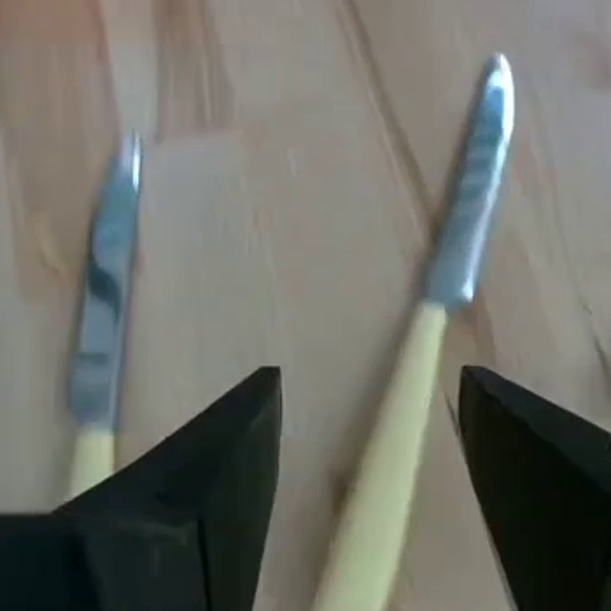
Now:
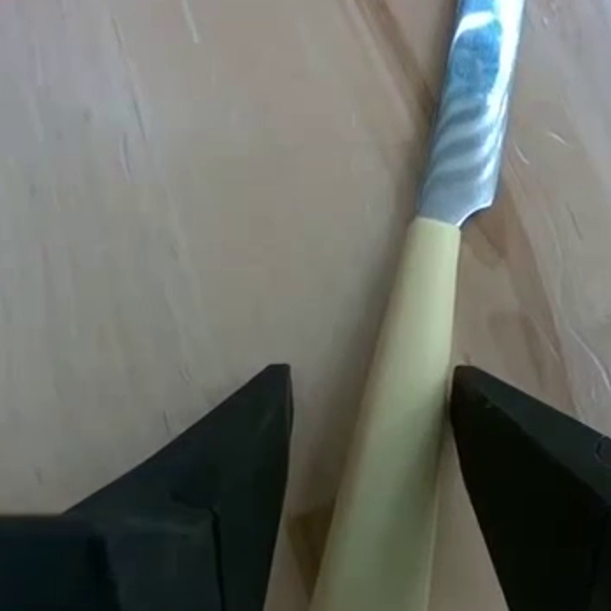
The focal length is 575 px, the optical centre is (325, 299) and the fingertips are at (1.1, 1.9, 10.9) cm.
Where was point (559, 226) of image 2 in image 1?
[510, 317]
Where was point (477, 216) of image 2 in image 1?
[461, 304]
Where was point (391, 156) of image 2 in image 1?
[408, 262]
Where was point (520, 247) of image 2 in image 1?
[485, 328]
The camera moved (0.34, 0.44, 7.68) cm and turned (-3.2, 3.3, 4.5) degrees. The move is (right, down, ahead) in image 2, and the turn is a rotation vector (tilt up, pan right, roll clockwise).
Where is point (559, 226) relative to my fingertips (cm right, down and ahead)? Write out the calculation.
In image 1: (510, 317)
Lens distortion: small
With the camera's turn undone = (510, 317) rotated by (3.2, -3.3, -4.5) degrees = (474, 272)
Disparity in x = 474 - 559 = -85 px
Pixels from centre = 474 - 325 = 149 px
Depth = (focal length * move right - pixels from centre * move ahead) / disparity = (575 * 0.34 - 149 * 7.68) / (-85) = (195.5 - 1144.32) / (-85) = -948.82 / (-85) = 11.2 cm
Right of the camera = (x - centre x) * depth / focal length = (559 - 325) * 11.2 / 575 = 4.6 cm
Down from the camera = (y - centre y) * depth / focal length = (226 - 299) * 11.2 / 575 = -1.4 cm
From the fingertips = (right, down, depth) - fingertips = (4.6, -1.4, 11.2) - (1.1, 1.9, 10.9) = (3.5, -3.3, 0.3) cm
Between the fingers? no
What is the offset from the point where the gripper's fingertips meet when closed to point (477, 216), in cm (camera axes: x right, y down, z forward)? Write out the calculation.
In image 1: (461, 304)
Lens distortion: small
With the camera's turn undone = (461, 304) rotated by (3.2, -3.3, -4.5) degrees = (425, 263)
Disparity in x = 425 - 477 = -52 px
Pixels from centre = 425 - 325 = 100 px
Depth = (focal length * move right - pixels from centre * move ahead) / disparity = (575 * 0.34 - 100 * 7.68) / (-52) = (195.5 - 768) / (-52) = -572.5 / (-52) = 11.0 cm
Right of the camera = (x - centre x) * depth / focal length = (477 - 325) * 11.0 / 575 = 2.9 cm
Down from the camera = (y - centre y) * depth / focal length = (216 - 299) * 11.0 / 575 = -1.6 cm
From the fingertips = (right, down, depth) - fingertips = (2.9, -1.6, 11.0) - (1.1, 1.9, 10.9) = (1.8, -3.5, 0.1) cm
Between the fingers? no
